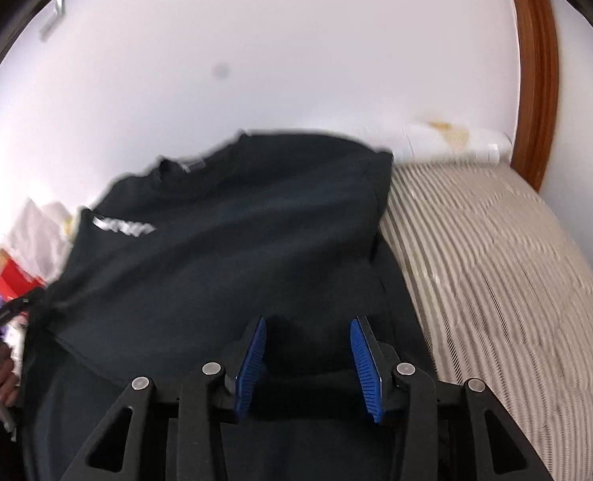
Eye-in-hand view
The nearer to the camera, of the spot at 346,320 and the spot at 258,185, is the spot at 346,320.
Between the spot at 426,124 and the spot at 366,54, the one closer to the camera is the spot at 366,54.
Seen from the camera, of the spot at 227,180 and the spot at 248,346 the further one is the spot at 227,180.
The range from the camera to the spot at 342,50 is 9in.
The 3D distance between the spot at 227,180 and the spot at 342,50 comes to 9in.
